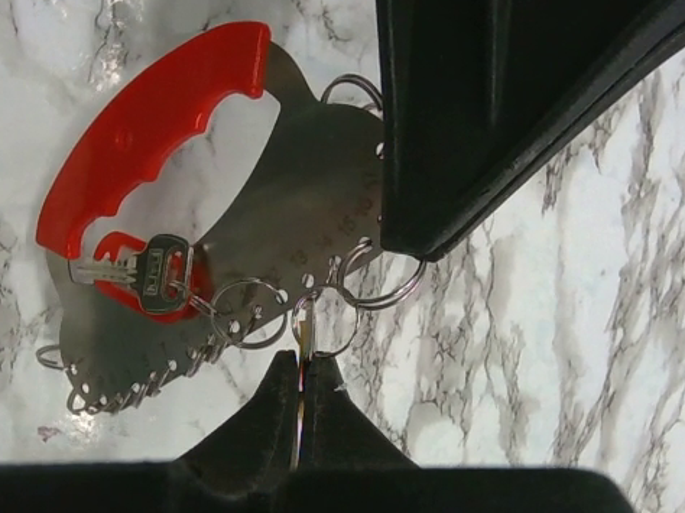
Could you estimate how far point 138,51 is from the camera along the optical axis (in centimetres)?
22.8

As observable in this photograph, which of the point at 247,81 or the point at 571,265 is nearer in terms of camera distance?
the point at 247,81

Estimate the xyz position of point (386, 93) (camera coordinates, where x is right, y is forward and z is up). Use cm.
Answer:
(1.0, 12.9, 3.6)

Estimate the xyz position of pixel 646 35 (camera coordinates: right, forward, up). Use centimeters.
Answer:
(5.5, 10.5, 4.0)

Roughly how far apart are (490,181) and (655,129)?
13.78 inches

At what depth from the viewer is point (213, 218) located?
0.835 ft

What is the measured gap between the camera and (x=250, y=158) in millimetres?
259

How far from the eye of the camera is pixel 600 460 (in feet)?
1.47

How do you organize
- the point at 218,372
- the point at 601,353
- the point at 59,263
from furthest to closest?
the point at 601,353 > the point at 218,372 > the point at 59,263

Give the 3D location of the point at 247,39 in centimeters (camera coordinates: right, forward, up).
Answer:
(-2.6, 15.7, 5.9)

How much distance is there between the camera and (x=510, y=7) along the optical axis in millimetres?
114

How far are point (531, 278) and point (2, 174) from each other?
0.980 ft

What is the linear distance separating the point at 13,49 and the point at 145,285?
10.9cm

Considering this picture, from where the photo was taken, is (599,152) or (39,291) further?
(599,152)

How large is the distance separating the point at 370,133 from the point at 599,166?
0.952 ft

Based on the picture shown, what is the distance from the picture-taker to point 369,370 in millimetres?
313

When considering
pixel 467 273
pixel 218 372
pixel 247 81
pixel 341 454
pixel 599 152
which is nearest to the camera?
pixel 341 454

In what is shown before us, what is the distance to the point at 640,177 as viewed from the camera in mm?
409

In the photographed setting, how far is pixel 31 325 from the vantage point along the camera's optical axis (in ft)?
0.73

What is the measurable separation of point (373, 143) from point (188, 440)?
0.18m

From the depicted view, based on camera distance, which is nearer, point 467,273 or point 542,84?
point 542,84

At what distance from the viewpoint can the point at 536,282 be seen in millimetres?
372

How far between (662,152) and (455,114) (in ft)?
1.19
